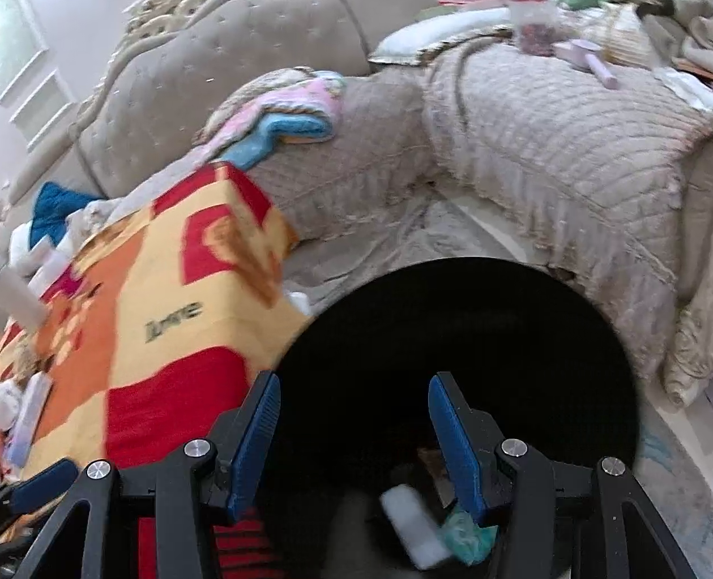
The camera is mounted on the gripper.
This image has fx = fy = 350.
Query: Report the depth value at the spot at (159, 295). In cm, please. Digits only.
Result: 28.1
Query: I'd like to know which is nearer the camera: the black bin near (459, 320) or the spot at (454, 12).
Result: black bin near (459, 320)
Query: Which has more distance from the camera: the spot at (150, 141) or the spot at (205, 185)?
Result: spot at (150, 141)
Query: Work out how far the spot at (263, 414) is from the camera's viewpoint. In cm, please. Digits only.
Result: 9.7
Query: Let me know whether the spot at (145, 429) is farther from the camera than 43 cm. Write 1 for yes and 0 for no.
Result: 0
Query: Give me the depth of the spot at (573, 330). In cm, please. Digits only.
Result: 16.9
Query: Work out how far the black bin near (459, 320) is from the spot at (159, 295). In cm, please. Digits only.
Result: 25.2
